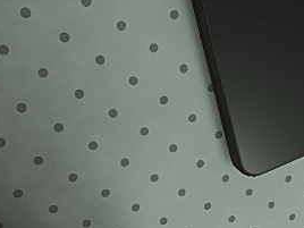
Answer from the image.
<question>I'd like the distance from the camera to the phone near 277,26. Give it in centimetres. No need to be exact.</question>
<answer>Around 15 centimetres.</answer>
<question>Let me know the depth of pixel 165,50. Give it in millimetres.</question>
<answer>Around 147 millimetres.</answer>
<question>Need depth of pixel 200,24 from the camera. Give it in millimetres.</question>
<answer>Around 144 millimetres.</answer>
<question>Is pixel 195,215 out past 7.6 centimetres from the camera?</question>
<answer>Yes.</answer>
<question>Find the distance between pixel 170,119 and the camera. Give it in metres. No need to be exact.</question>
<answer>Around 0.15 metres.</answer>
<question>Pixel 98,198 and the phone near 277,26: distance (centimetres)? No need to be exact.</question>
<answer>Around 10 centimetres.</answer>
